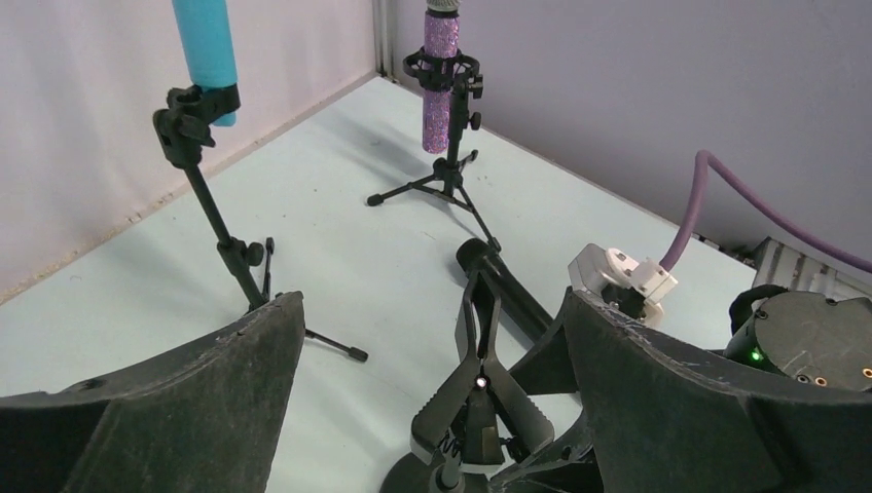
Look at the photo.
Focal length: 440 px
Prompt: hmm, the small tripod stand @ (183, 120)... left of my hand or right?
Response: For alignment with the small tripod stand @ (183, 120), the direction of travel is left.

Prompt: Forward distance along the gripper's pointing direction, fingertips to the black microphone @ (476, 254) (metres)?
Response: The fingertips would come level with the black microphone @ (476, 254) after a forward move of 0.260 m.

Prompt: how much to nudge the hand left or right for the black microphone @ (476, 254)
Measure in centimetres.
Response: Laterally, the black microphone @ (476, 254) lies away from the gripper tips by 4.8 cm to the right.

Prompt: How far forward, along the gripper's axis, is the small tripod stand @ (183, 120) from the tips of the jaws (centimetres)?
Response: The forward distance from the fingertips along the gripper's axis to the small tripod stand @ (183, 120) is 16.4 cm.

